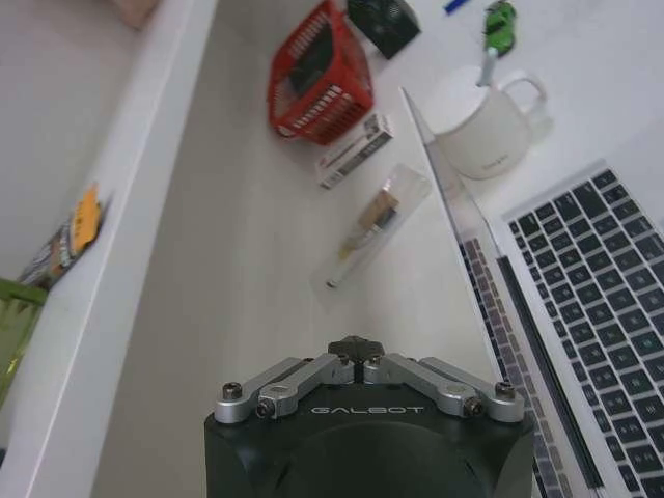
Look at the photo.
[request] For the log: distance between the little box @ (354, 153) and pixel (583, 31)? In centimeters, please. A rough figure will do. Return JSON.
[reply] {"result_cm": 33}
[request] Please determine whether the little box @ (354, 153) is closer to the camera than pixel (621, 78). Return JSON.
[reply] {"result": false}
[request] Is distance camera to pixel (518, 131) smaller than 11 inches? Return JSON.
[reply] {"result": false}
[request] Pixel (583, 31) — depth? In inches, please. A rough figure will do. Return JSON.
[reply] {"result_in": 18}
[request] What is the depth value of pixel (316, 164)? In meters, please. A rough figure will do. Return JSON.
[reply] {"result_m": 0.72}
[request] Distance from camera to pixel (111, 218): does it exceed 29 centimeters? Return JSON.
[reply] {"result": false}
